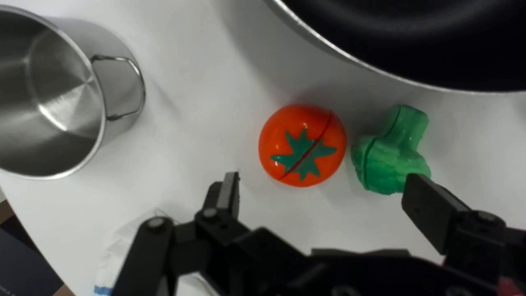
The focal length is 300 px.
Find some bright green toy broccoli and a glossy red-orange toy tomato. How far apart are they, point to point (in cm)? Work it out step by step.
Bright green toy broccoli: pixel (390, 158), depth: about 18.9 cm
Glossy red-orange toy tomato: pixel (302, 146), depth: about 18.9 cm
Offset across the image: about 5.5 cm
Depth offset = 18.9 - 18.9 = 0.0 cm
Distance = sqrt(offset across the image^2 + depth offset^2) = sqrt(5.5^2 + 0.0^2) = 5.5 cm
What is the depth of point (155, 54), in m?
0.220
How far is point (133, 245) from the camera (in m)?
0.097
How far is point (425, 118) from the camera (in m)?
0.197
